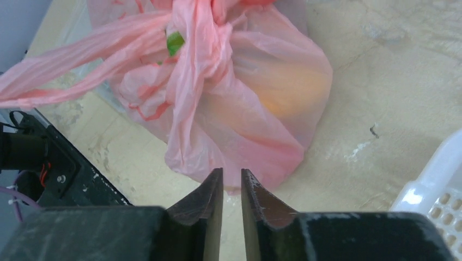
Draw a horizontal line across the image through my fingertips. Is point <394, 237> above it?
No.
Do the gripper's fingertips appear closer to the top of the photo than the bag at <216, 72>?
No.
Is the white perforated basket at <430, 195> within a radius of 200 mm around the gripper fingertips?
Yes.
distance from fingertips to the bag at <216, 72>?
About 65 mm.
